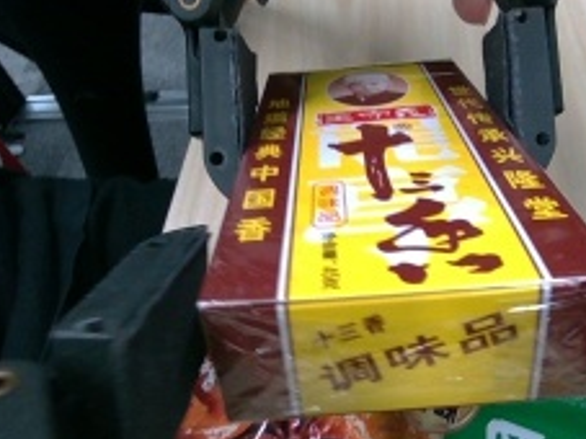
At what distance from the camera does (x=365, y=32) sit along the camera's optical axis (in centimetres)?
30.3

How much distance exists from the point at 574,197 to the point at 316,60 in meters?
0.148

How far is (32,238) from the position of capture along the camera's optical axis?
0.989 feet

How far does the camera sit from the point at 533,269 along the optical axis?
7.1cm

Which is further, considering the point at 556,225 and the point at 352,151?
the point at 352,151

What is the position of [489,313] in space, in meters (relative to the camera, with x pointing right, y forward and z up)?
(0.026, 0.071, -0.012)

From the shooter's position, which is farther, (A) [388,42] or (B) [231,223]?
(A) [388,42]

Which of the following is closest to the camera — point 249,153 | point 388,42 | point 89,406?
point 89,406

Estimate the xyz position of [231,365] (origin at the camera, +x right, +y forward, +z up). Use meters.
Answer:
(-0.008, 0.076, -0.020)

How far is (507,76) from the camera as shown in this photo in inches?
4.74

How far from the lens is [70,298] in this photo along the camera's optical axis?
0.281 meters

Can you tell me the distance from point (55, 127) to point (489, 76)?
4.712 ft

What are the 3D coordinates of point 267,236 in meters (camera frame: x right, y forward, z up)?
(-0.004, 0.083, -0.002)

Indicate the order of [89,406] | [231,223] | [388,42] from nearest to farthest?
[89,406] → [231,223] → [388,42]

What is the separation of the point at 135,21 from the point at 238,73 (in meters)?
0.310

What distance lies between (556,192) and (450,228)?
0.020 meters

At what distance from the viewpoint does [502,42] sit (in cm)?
12.2

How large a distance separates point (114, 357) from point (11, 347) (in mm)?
222

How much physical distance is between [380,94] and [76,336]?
93 millimetres

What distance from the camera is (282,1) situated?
33.5 centimetres

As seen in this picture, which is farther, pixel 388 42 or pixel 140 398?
pixel 388 42

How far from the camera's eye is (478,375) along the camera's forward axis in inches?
3.01

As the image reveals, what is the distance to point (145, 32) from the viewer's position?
153.9cm
